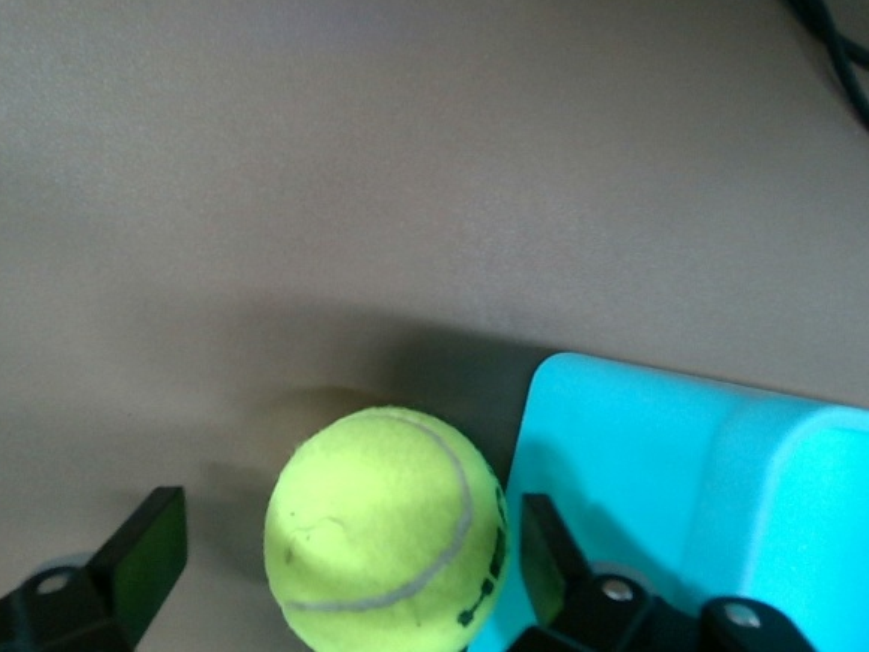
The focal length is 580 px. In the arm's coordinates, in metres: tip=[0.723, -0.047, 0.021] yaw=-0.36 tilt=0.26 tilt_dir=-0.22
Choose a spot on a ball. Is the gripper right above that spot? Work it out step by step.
Ball: pixel (383, 533)
Spot straight below the gripper: (356, 506)
Gap right in the image: about -0.001 m
Gap up in the image: about 0.007 m, after correcting for the viewing angle (in raw pixels, the point is below the landing spot)
Image right, in the arm's axes = (cos(yaw), sin(yaw)) = (cos(-0.36), sin(-0.36)) = (0.936, -0.352)
Image up, in the arm's axes = (-sin(yaw), cos(yaw)) = (0.352, 0.936)
Move = gap right * image right + gap up * image up = -0.001 * (0.936, -0.352) + 0.007 * (0.352, 0.936) = (0.002, 0.007) m
Goal = tip + move = (0.723, -0.047) + (0.002, 0.007) = (0.725, -0.040) m
Distance to move = sqrt(0.002^2 + 0.007^2) = 0.007 m
Lined up (within 0.02 m)? 0.007 < 0.02, so yes
